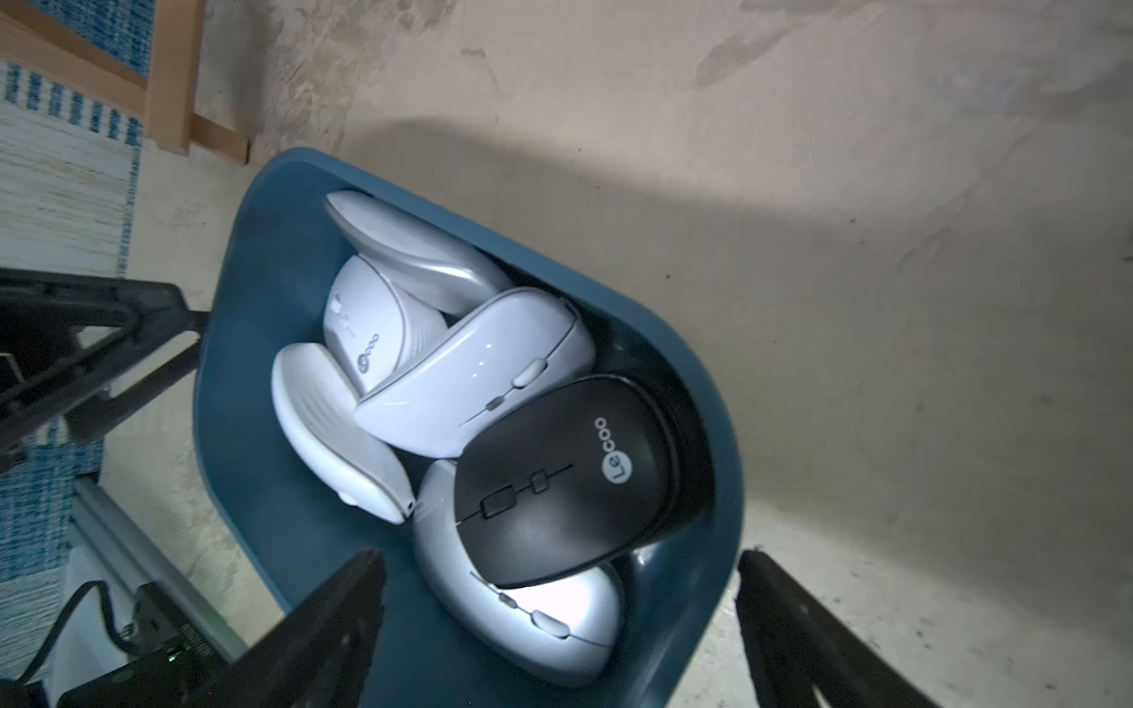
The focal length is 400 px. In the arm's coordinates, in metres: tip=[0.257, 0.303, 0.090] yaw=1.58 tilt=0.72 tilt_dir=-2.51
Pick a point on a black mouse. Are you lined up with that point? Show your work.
Black mouse: at (570, 478)
Going straight down, the gripper lands at: (608, 537)
Error right in the image ≈ -0.013 m
Error up in the image ≈ 0.016 m
Image right, in the arm's axes = (cos(yaw), sin(yaw)) = (cos(1.58), sin(1.58)) = (-0.009, 1.000)
Image up, in the arm's axes = (-sin(yaw), cos(yaw)) = (-1.000, -0.009)
Move = error right × image right + error up × image up = -0.013 × (-0.009, 1.000) + 0.016 × (-1.000, -0.009) = (-0.016, -0.013) m
Target = tip + move = (0.257, 0.303) + (-0.016, -0.013) = (0.241, 0.290) m
Length of the move = √((-0.016)² + (-0.013)²) = 0.021 m
Lined up (within 0.02 m)? 0.021 ≥ 0.02, so no
